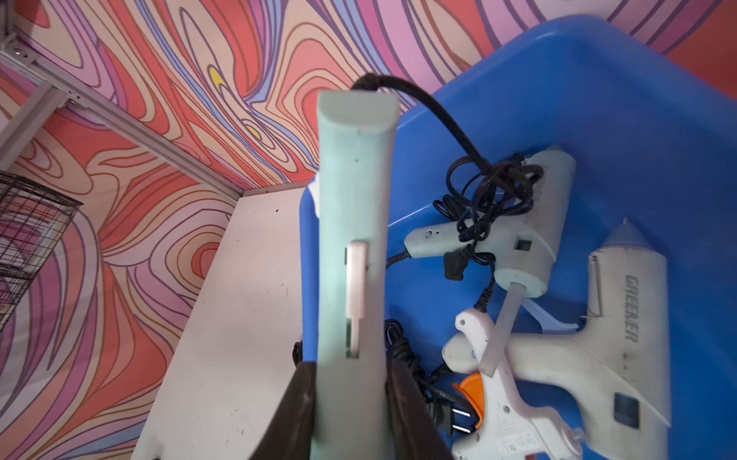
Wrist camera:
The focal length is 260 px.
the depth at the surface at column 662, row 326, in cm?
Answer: about 17.7 cm
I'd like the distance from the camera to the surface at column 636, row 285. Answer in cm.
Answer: about 19.0 cm
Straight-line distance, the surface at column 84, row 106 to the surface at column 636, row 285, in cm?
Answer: about 83.2 cm
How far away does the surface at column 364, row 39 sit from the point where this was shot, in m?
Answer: about 0.306 m
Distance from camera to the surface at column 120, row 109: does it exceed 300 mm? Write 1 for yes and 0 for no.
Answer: 1
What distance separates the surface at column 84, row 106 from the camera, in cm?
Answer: about 49.5 cm
